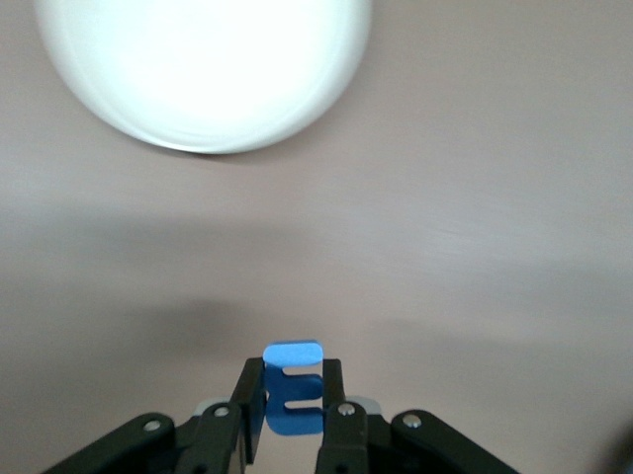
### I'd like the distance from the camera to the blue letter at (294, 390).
6.2 inches

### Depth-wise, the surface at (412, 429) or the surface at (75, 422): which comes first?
the surface at (412, 429)

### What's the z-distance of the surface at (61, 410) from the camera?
10.6 inches

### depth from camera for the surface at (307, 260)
10.8 inches

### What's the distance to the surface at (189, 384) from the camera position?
10.7 inches

